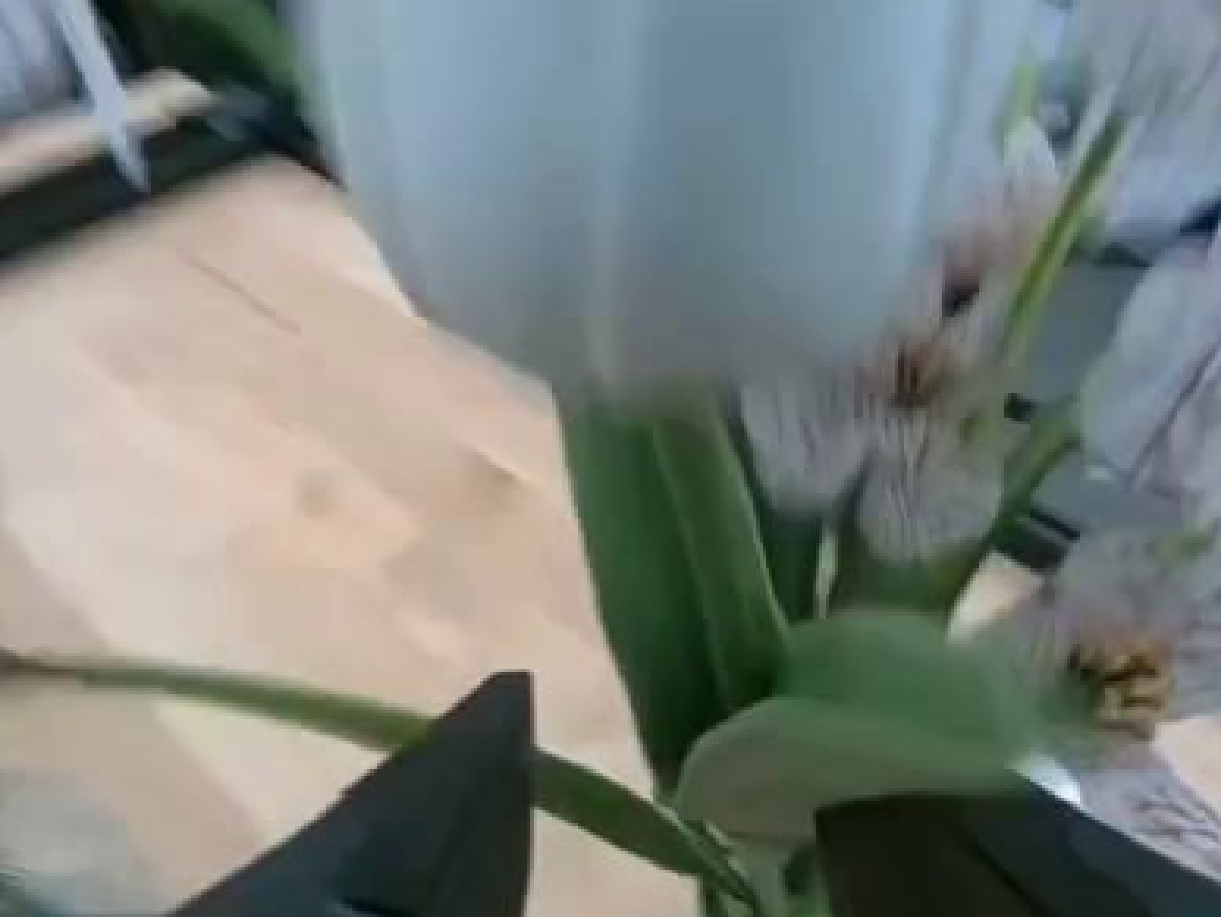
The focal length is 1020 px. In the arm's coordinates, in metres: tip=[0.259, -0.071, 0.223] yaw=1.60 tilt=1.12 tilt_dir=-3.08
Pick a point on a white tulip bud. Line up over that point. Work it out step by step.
White tulip bud: at (641, 155)
Where the gripper would land: (681, 709)
Gap right in the picture ≈ -0.001 m
Gap up in the picture ≈ -0.004 m
Picture right, in the arm's axes = (cos(yaw), sin(yaw)) = (cos(1.60), sin(1.60)) = (-0.029, 1.000)
Picture up, in the arm's axes = (-sin(yaw), cos(yaw)) = (-1.000, -0.029)
Move = gap right * picture right + gap up * picture up = -0.001 * (-0.029, 1.000) + (-0.004) * (-1.000, -0.029) = (0.004, -0.001) m
Target = tip + move = (0.259, -0.071) + (0.004, -0.001) = (0.263, -0.072) m
Distance to move = sqrt(0.004^2 + (-0.001)^2) = 0.004 m
Lined up before moving (within 0.02 m)? 0.004 < 0.02, so yes
